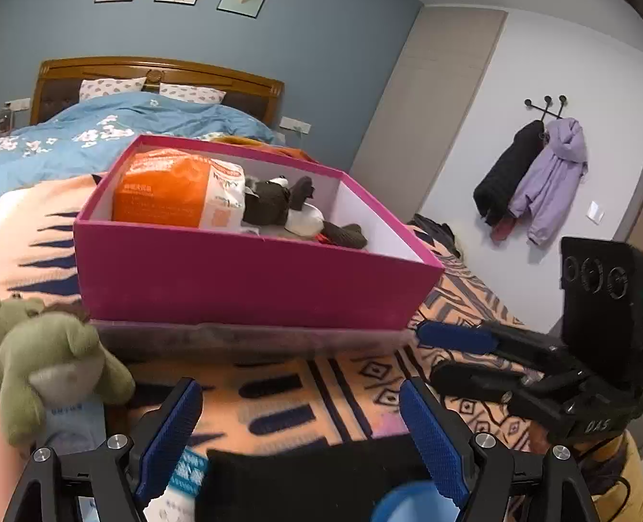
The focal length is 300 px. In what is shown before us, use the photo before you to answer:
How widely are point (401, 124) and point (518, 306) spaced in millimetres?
1534

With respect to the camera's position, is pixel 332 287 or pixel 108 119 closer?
pixel 332 287

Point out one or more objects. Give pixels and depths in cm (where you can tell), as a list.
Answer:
- pink box (252,281): 18.6 cm
- patterned orange blanket (338,382): 23.8 cm
- green plush frog (46,363)
- pale blue tissue pack (75,420): 11.0 cm
- white packet (180,487): 9.4 cm
- greyish lid (252,341): 18.7 cm

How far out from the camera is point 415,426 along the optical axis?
0.089m

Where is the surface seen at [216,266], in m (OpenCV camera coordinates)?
(-0.062, 0.002, 0.169)

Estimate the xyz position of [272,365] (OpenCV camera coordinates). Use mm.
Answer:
(-39, 84, 226)

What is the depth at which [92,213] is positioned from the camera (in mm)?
148

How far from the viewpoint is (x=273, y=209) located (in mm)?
329

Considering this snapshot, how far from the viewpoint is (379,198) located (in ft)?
7.437

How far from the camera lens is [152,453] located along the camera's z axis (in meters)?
0.057

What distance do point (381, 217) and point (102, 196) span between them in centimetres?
28.8

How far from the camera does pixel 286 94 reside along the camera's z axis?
1959 mm

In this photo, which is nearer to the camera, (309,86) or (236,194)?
(236,194)

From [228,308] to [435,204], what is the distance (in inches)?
73.52

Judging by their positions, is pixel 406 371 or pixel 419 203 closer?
pixel 406 371

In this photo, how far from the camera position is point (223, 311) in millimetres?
190

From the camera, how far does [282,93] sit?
193.7cm

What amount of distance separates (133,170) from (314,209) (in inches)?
8.03
